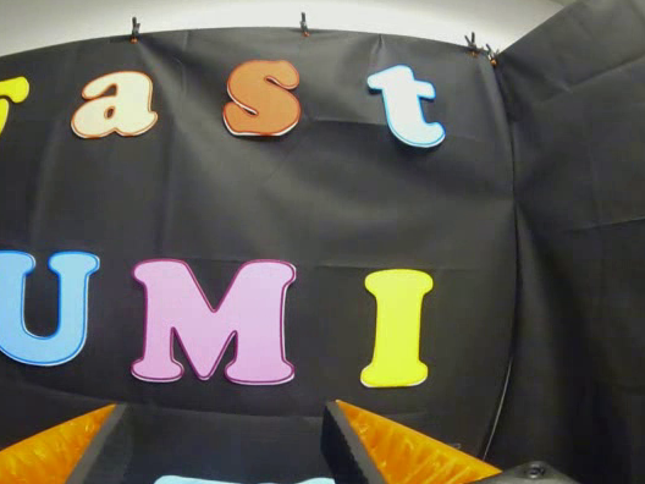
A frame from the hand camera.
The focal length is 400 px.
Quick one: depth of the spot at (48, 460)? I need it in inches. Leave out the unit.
3.2
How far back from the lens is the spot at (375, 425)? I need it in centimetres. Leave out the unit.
12.6
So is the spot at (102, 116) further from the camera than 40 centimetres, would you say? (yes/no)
Yes
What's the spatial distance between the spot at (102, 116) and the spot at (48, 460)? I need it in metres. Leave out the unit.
1.055
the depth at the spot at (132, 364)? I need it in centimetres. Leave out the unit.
75.8
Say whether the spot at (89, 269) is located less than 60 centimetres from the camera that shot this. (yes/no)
No
